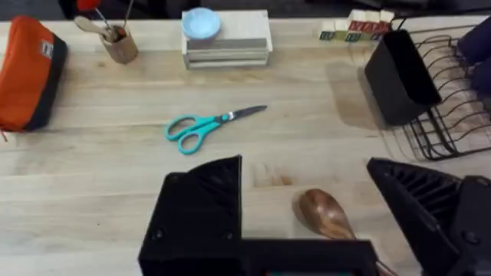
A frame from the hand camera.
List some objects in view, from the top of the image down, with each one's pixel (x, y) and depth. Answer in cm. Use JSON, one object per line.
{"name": "wooden alphabet block", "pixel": [385, 16], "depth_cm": 61.1}
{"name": "light blue bowl", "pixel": [199, 23], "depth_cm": 56.8}
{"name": "small wooden spoon", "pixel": [87, 25], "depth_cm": 52.6}
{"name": "wooden alphabet block", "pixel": [354, 26], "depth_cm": 61.7}
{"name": "wooden alphabet block", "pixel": [382, 27], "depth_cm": 62.0}
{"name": "wooden alphabet block", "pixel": [325, 35], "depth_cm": 64.2}
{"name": "wooden alphabet block", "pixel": [350, 37], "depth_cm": 64.4}
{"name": "wooden alphabet block", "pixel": [376, 37], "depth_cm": 64.6}
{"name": "white wooden box", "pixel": [244, 38], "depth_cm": 57.9}
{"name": "wooden utensil cup", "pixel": [123, 51], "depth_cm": 57.3}
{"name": "orange pouch", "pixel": [34, 60], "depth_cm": 52.5}
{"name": "black plastic utensil holder", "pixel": [403, 88], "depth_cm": 46.5}
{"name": "teal scissors", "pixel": [202, 126], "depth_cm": 54.6}
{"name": "black wire dish rack", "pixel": [459, 126], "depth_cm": 58.7}
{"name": "small wooden spoon", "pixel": [321, 211], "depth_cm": 47.5}

